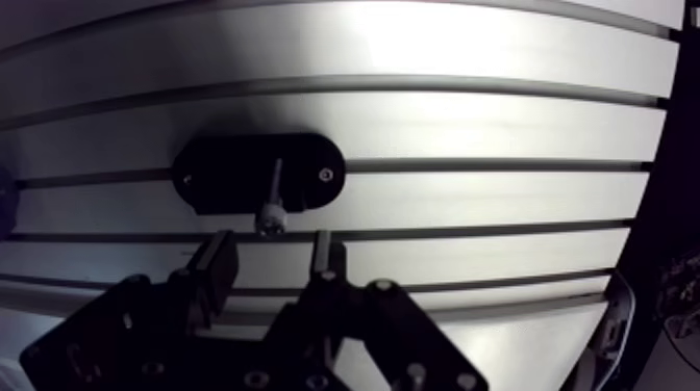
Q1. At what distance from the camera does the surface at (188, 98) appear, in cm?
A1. 21.3 cm

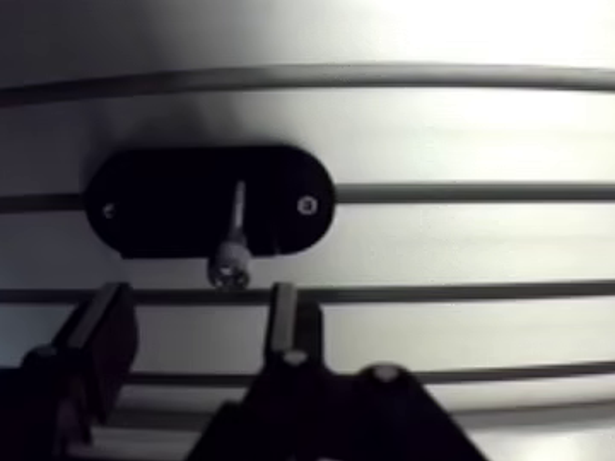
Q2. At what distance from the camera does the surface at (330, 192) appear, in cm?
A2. 25.7 cm

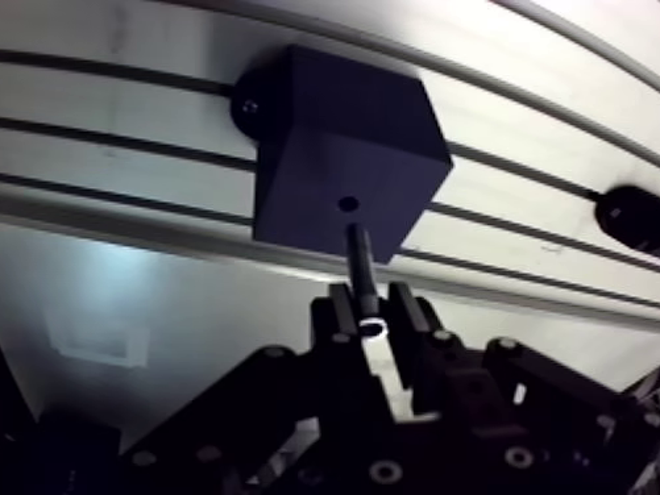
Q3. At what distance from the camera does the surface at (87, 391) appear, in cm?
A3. 52.4 cm

